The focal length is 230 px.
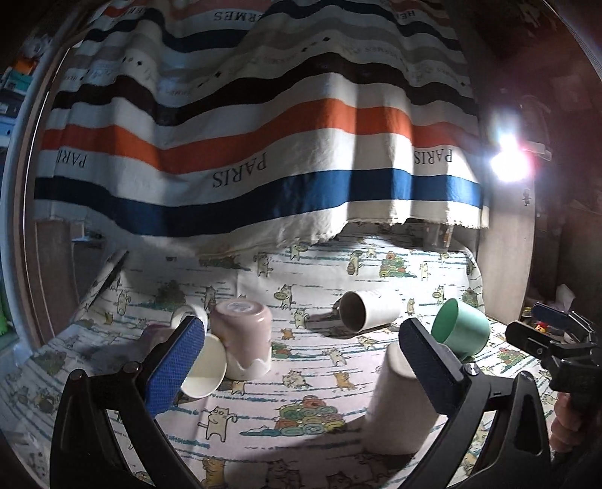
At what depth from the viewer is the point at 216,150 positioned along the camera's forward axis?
405 millimetres

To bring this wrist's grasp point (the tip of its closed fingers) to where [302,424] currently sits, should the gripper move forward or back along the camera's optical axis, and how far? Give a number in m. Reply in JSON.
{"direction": "forward", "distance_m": 0.063}

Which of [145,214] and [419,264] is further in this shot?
[419,264]

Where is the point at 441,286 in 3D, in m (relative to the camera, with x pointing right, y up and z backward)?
(0.366, -0.090, -0.515)

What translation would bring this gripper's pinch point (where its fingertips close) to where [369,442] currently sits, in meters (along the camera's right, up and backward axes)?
(0.066, -0.146, -0.025)

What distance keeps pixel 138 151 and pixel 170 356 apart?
1.442 ft

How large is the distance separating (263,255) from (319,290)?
0.456ft

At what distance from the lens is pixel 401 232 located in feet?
2.17

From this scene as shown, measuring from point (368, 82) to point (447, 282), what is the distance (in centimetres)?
53.1

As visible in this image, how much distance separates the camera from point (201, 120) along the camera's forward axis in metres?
0.39

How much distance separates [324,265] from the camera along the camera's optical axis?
48.4 centimetres

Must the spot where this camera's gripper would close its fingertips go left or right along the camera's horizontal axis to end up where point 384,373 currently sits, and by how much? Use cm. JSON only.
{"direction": "right", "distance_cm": 6.8}

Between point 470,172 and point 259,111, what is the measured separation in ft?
1.70

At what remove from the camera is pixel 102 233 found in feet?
1.25

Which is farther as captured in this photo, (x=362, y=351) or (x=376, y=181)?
(x=376, y=181)

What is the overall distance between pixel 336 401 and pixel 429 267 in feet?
1.41

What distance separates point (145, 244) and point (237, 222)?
179mm

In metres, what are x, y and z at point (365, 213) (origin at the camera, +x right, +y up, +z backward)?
(0.134, 0.076, -0.452)

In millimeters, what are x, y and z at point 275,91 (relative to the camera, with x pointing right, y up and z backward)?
(-52, 332, -397)

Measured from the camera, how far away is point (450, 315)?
336 millimetres

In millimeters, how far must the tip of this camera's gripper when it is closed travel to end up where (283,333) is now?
297

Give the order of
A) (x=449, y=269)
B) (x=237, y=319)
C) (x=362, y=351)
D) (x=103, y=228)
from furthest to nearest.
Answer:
(x=449, y=269)
(x=103, y=228)
(x=362, y=351)
(x=237, y=319)

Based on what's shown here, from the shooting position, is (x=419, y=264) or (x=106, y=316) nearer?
(x=106, y=316)

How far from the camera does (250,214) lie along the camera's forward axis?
372 mm

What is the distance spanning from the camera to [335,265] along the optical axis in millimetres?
488

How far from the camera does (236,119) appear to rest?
39.6 cm

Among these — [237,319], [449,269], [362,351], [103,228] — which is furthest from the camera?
[449,269]
